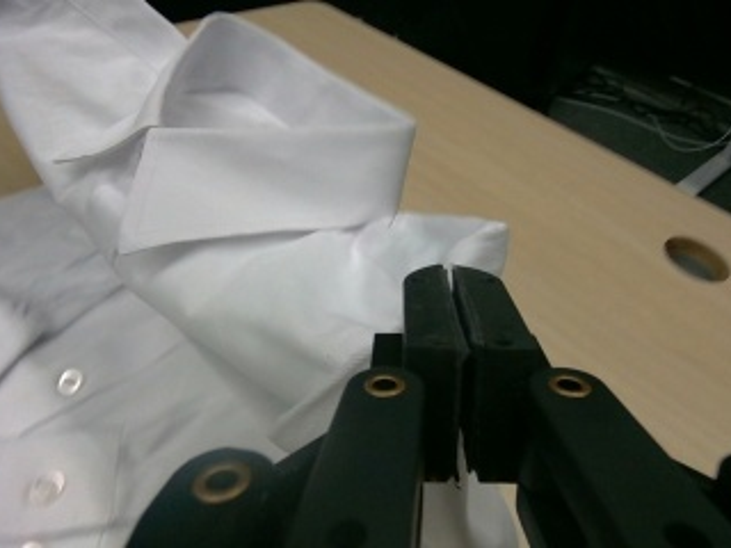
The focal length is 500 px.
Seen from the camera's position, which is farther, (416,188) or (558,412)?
(416,188)

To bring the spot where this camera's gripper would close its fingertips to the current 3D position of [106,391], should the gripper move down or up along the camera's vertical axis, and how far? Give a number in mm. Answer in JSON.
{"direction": "down", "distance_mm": 49}

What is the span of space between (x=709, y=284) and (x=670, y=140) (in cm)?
180.7

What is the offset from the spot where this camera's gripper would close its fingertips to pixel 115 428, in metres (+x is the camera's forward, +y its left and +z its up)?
(0.119, 0.129, -0.063)

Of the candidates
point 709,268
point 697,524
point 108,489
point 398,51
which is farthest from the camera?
point 398,51

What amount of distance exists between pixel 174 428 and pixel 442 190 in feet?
0.83

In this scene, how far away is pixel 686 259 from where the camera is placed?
0.37 m

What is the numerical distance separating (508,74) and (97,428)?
1.79 m

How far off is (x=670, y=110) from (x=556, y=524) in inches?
92.80

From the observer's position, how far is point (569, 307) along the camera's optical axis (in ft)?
1.02

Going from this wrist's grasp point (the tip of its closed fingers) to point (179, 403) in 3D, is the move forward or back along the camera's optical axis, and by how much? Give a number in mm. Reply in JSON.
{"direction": "forward", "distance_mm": 130}

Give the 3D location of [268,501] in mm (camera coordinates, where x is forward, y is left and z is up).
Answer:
(55, 10, -25)

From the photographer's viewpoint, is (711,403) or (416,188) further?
(416,188)

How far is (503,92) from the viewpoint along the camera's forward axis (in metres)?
1.78

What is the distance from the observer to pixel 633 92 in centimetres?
203.3

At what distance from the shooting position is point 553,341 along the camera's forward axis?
0.955 ft

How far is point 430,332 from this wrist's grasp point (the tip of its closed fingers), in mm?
34

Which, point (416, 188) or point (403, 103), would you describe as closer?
point (416, 188)

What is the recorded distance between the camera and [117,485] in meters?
0.21

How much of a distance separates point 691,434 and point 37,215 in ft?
1.34

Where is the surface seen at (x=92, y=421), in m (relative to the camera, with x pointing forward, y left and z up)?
(0.231, 0.122, -0.066)

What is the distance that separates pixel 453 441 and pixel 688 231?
395 millimetres

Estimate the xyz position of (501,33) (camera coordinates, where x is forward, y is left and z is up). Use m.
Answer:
(1.609, -0.452, 0.800)

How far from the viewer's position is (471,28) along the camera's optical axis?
156.3 cm

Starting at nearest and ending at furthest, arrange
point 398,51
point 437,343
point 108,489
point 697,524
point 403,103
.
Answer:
1. point 697,524
2. point 437,343
3. point 108,489
4. point 403,103
5. point 398,51

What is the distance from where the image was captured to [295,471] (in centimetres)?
6.1

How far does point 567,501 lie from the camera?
5.6cm
